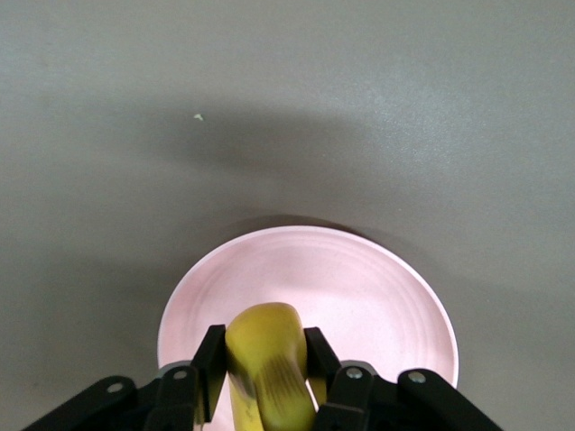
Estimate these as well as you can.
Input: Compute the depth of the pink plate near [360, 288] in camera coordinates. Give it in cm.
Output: 23.0 centimetres.
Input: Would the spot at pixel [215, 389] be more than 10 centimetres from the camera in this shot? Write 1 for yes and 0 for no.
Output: 1
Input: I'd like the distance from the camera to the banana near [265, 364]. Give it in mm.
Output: 122 millimetres.
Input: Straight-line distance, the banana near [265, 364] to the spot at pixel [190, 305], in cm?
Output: 13.1 centimetres.
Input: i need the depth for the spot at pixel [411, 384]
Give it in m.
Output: 0.104 metres.
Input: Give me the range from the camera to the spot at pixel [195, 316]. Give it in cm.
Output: 24.3 centimetres.
